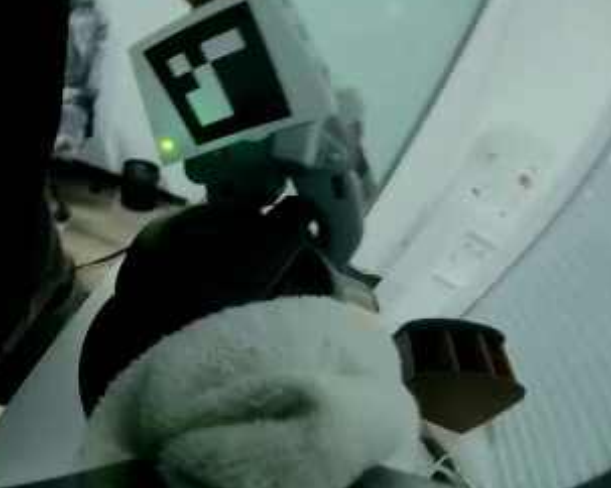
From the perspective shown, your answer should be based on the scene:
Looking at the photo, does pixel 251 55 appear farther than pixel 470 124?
No

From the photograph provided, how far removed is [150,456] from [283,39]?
16.2cm

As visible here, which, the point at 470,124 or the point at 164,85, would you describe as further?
the point at 470,124

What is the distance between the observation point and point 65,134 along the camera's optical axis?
4.863 feet

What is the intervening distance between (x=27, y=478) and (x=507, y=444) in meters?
0.614

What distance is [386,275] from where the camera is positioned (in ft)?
7.042

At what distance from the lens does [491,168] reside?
164.7 centimetres

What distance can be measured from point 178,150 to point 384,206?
72.90 inches

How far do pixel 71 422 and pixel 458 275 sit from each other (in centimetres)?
192.0

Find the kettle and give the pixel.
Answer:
[186,285]

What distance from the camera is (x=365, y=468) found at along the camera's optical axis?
0.237ft

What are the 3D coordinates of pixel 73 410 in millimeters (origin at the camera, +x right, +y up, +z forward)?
(-205, -146, 195)

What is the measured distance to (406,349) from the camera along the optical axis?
0.399m

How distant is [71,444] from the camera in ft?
0.567

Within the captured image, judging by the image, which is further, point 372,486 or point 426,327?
point 426,327

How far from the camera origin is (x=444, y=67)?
4.287 ft

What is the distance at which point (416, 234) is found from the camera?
201.0cm

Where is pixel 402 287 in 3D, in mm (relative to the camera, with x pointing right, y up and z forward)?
(604, -256, 1891)

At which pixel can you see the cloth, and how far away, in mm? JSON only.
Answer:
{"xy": [263, 398], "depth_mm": 77}
